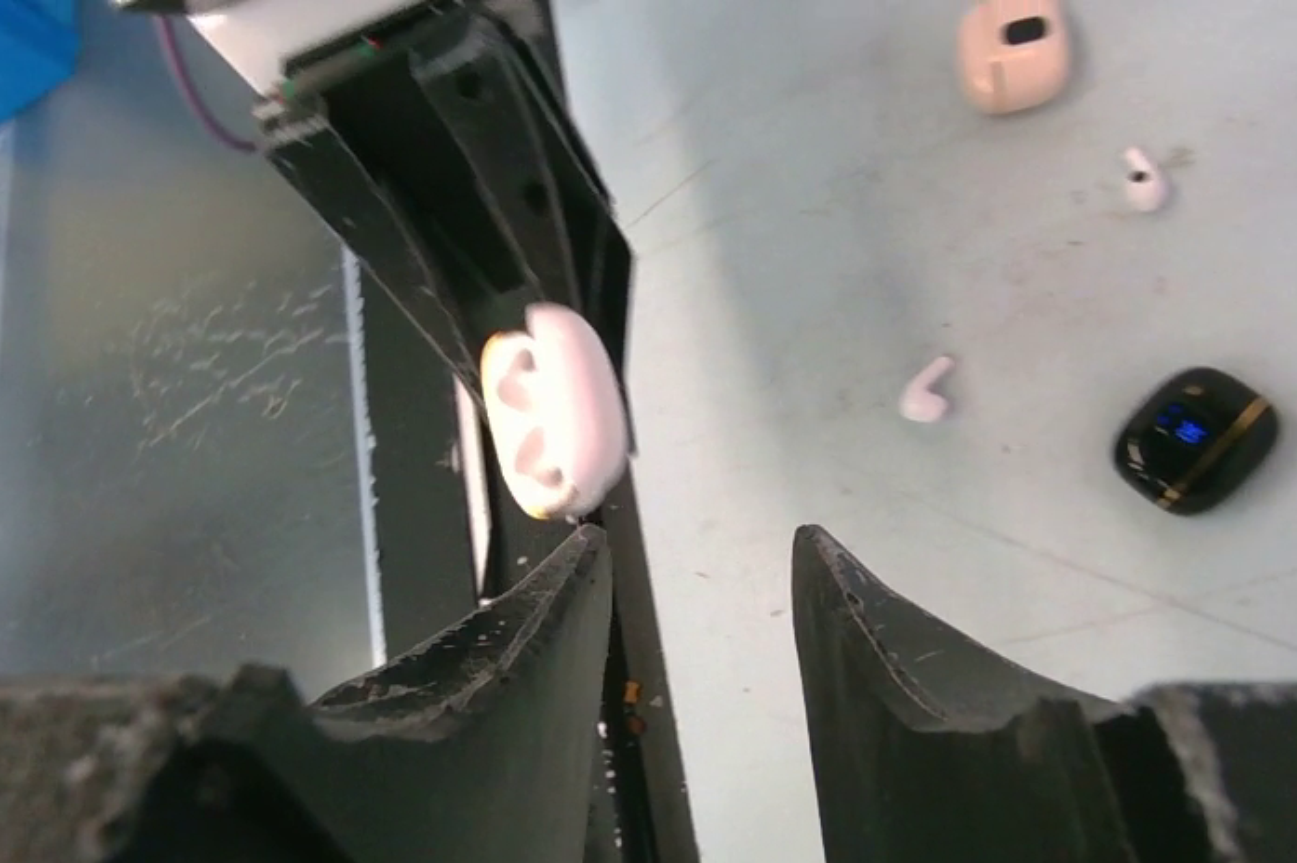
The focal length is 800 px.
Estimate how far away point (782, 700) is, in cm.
34.3
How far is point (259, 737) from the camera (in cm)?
4.0
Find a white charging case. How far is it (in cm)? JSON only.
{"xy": [549, 385], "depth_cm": 21.4}
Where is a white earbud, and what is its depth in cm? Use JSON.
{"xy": [1141, 185], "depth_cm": 32.1}
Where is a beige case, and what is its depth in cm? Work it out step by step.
Pixel: (1022, 82)
Edge pixels: (959, 57), (1069, 57)
Apparent size = 1069 - 959 = 110 px
Physical size: about 4.5 cm
Depth = focal length * physical size / apparent size = 800 * 4.5 / 110 = 32.7 cm
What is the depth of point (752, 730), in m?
0.345
